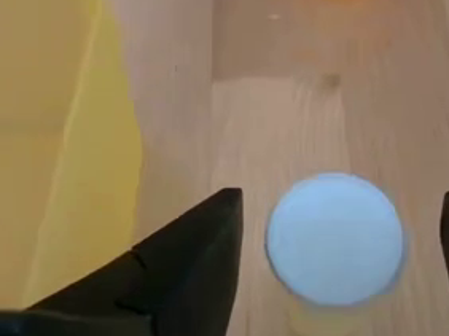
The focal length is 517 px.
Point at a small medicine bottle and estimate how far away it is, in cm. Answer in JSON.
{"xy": [331, 246], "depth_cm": 9.8}
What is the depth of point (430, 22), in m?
0.207
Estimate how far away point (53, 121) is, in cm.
17.5
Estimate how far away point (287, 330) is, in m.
0.148
